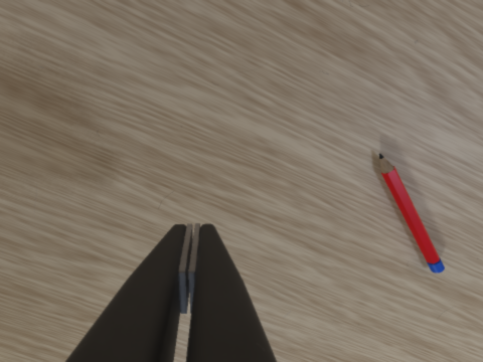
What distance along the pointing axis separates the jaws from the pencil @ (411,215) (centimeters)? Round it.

6

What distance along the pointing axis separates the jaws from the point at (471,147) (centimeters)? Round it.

7

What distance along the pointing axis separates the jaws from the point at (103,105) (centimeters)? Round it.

6

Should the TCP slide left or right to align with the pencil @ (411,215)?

right

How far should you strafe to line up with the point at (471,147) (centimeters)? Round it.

16 to the right

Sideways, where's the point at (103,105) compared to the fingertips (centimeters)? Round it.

5 to the left

